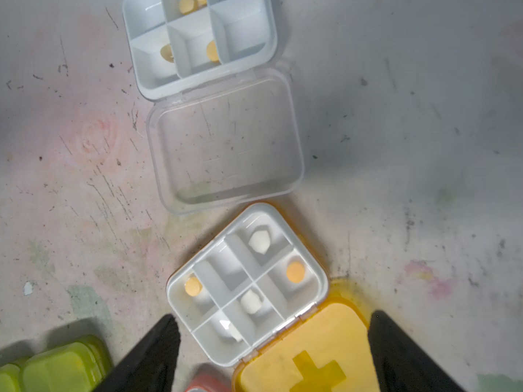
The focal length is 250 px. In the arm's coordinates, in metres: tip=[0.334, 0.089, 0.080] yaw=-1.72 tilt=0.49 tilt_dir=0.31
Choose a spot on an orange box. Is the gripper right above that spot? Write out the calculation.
Orange box: pixel (246, 283)
Going straight down, the gripper lands at: (289, 267)
Gap right in the picture ≈ -0.025 m
Gap up in the picture ≈ -0.009 m
Picture right, in the arm's axes = (cos(yaw), sin(yaw)) = (cos(-1.72), sin(-1.72)) = (-0.149, -0.989)
Picture up, in the arm's axes = (-sin(yaw), cos(yaw)) = (0.989, -0.149)
Move = gap right × picture right + gap up × picture up = -0.025 × (-0.149, -0.989) + (-0.009) × (0.989, -0.149) = (-0.005, 0.026) m
Target = tip + move = (0.334, 0.089) + (-0.005, 0.026) = (0.329, 0.115) m
Distance to move = √((-0.005)² + 0.026²) = 0.026 m
Lined up (within 0.02 m)? 0.026 ≥ 0.02, so no
